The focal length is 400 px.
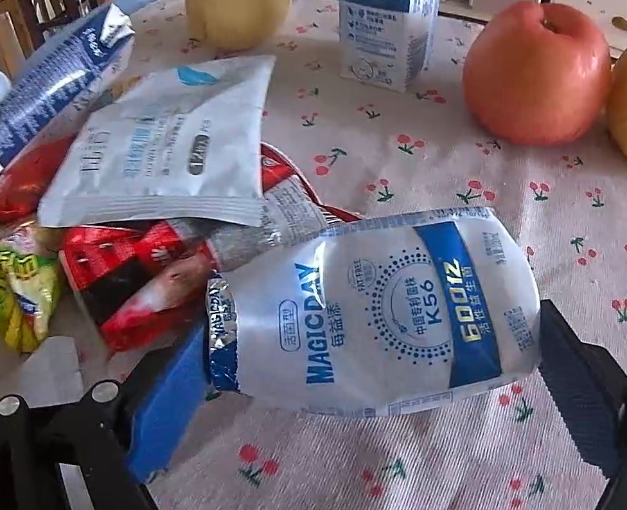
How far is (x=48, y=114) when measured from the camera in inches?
6.50

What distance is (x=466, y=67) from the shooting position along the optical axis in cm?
16.9

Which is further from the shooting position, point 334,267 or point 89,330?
point 89,330

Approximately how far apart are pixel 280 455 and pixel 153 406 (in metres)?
0.053

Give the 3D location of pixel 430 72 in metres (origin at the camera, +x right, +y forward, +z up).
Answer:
(0.068, 0.211, 0.108)

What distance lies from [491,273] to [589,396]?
0.041 m

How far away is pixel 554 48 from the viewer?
0.126m

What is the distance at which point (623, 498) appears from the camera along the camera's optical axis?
38mm

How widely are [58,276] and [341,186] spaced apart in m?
0.135

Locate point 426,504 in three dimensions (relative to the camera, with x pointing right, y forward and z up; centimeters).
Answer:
(3.0, 9.8, -7.6)

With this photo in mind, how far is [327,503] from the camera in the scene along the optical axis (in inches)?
4.04

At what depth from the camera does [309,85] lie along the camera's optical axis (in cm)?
21.4

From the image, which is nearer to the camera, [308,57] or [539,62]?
[539,62]

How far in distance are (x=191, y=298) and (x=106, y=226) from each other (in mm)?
46

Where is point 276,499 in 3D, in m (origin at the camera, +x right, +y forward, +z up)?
(-0.014, 0.105, -0.075)

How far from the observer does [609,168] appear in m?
0.155

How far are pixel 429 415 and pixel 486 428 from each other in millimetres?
19

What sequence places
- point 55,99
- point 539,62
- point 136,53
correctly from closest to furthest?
1. point 539,62
2. point 55,99
3. point 136,53

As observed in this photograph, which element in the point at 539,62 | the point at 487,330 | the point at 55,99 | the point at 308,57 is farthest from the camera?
the point at 308,57

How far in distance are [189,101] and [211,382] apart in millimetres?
115

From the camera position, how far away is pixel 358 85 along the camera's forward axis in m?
0.211

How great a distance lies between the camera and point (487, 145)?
0.566ft

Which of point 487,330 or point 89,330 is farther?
point 89,330
